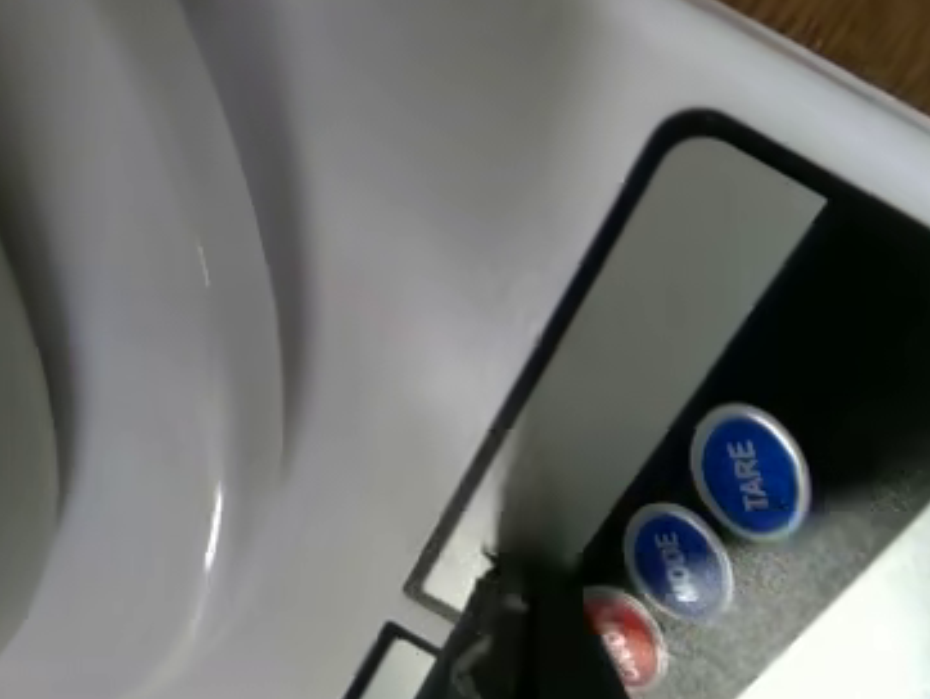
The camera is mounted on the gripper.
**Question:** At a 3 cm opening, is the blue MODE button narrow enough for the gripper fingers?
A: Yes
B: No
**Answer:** A

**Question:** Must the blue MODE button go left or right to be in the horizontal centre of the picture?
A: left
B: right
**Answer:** A

